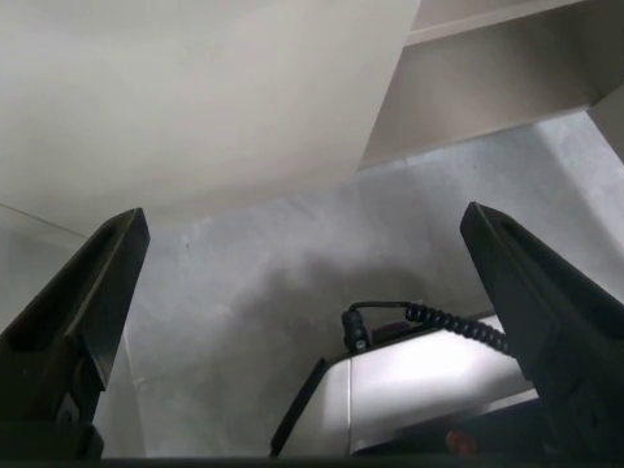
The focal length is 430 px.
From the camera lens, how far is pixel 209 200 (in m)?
0.564

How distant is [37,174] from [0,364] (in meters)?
0.332

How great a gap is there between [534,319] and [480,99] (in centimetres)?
63.5

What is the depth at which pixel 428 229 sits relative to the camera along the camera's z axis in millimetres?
751

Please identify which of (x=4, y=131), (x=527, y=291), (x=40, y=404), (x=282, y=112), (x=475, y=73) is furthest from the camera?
(x=475, y=73)

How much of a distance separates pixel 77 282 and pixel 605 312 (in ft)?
0.398

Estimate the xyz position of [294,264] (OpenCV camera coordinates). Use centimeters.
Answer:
(-3.1, 5.2, 72.5)

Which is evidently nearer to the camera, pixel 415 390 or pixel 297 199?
pixel 415 390

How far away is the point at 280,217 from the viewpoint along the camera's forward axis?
0.728 meters

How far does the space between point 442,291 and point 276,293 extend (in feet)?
0.938

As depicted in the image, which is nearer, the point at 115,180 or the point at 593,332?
the point at 593,332

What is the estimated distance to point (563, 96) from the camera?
67.0 centimetres

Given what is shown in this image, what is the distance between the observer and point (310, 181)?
0.605m

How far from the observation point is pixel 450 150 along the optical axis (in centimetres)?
76.5

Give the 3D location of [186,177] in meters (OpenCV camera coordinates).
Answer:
(-0.138, -0.062, 0.456)

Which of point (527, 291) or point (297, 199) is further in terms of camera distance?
point (297, 199)

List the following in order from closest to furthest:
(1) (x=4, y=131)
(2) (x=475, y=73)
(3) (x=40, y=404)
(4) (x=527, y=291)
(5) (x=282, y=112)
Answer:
(3) (x=40, y=404) < (4) (x=527, y=291) < (1) (x=4, y=131) < (5) (x=282, y=112) < (2) (x=475, y=73)

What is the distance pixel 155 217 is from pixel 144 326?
230mm

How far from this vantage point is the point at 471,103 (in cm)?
66.0

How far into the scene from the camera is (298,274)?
725mm

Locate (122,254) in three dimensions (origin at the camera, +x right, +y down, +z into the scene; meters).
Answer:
(-0.053, 0.006, 0.114)

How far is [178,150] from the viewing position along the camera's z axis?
0.387 metres

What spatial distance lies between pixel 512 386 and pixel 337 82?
1.312 ft
